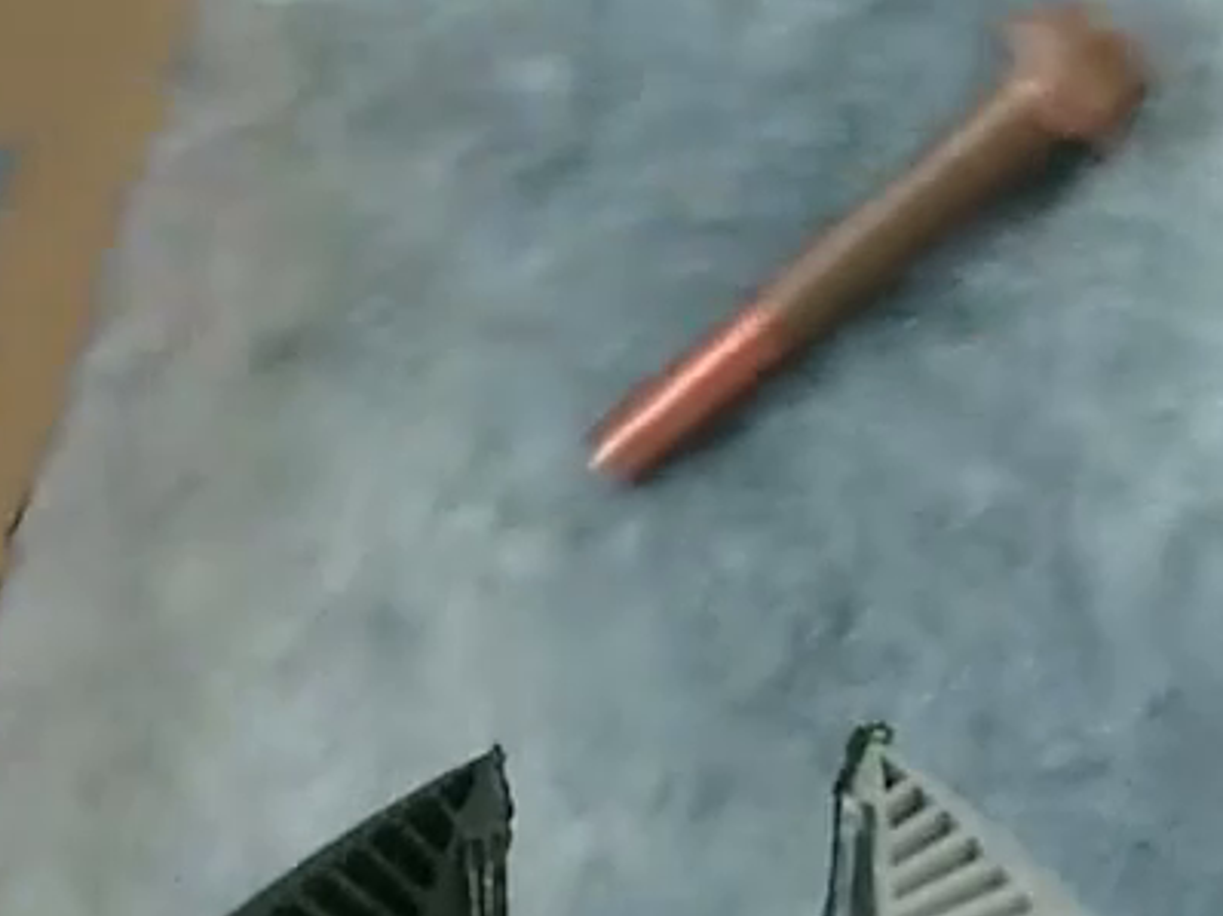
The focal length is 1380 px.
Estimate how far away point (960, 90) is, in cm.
16.4
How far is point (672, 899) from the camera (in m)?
0.180
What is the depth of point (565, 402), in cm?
17.9
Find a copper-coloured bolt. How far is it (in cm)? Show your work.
Position in the image: (868, 240)
Endpoints: (682, 449), (1117, 30)
Size in pixels = sqrt((1117 - 682)**2 + (449 - 30)**2) = 604 px
Real size ~ 6.8 cm
Depth = focal length * real size / size in pixels = 1380 * 6.8 / 604 = 15.5 cm
